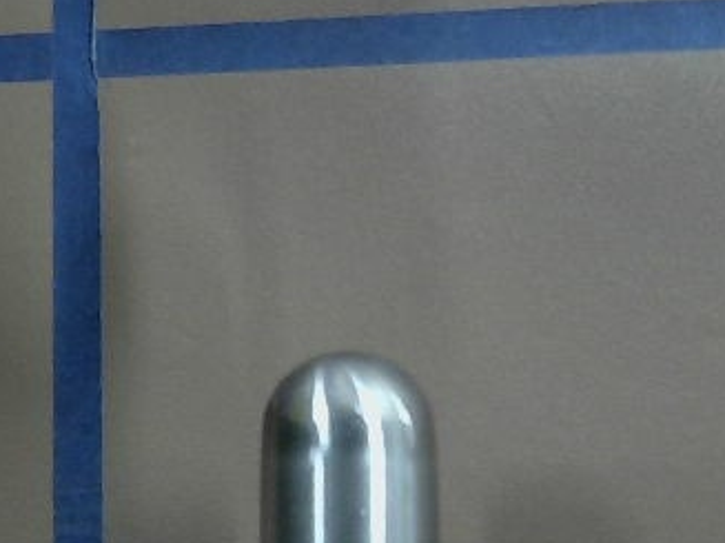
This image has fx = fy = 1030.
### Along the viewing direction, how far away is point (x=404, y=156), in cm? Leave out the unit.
19.7

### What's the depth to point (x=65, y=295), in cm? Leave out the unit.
19.8

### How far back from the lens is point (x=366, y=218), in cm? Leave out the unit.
19.7

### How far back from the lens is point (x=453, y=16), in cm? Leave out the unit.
19.7

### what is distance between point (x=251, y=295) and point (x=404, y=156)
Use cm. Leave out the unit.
4.0

